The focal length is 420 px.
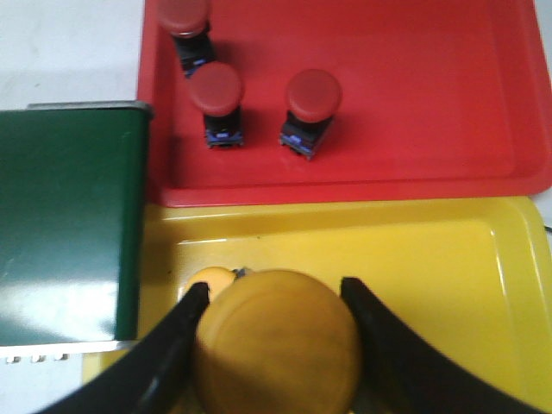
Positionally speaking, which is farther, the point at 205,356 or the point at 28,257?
the point at 28,257

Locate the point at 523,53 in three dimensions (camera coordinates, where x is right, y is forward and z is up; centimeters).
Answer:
(20.7, 35.4, 11.8)

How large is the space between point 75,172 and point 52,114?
45 millimetres

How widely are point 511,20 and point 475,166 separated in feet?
0.432

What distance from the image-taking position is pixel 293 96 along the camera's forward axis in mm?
286

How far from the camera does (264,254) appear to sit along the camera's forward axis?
1.092 feet

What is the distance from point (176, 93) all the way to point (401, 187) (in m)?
0.202

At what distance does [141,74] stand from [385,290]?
0.840ft

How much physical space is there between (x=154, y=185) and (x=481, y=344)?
0.269m

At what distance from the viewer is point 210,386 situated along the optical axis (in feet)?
0.273

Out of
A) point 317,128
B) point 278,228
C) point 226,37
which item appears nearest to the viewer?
point 317,128

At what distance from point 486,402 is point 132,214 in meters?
0.244

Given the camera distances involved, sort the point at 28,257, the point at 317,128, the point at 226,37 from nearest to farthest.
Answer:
the point at 28,257, the point at 317,128, the point at 226,37

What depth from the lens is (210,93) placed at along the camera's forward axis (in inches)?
11.22

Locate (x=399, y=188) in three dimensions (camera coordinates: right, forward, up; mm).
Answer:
(95, 319, 6)

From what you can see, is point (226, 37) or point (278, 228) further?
point (226, 37)

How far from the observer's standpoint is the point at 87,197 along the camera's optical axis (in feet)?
0.899

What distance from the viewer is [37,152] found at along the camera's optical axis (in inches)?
11.09

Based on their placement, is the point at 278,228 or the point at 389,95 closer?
the point at 278,228

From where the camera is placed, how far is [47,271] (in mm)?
262

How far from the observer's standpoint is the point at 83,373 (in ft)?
0.936

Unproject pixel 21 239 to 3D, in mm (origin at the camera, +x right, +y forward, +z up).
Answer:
(-157, 267, -26)

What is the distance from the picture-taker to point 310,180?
1.146ft
